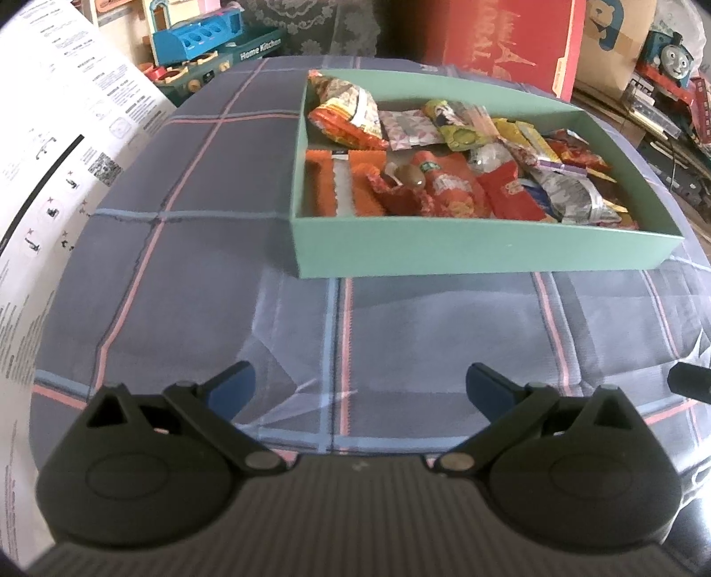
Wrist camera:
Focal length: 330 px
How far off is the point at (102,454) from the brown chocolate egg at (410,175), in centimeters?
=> Somewhere around 26.4 cm.
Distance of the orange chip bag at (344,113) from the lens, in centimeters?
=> The camera is 26.5 cm from the orange chip bag at (344,113).
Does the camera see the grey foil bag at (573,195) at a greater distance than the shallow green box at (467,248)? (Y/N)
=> Y.
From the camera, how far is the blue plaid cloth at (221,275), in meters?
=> The camera is 0.222 m from the blue plaid cloth at (221,275).
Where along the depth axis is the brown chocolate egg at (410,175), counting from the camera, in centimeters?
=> Around 25.8 cm.
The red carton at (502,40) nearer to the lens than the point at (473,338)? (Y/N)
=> N.
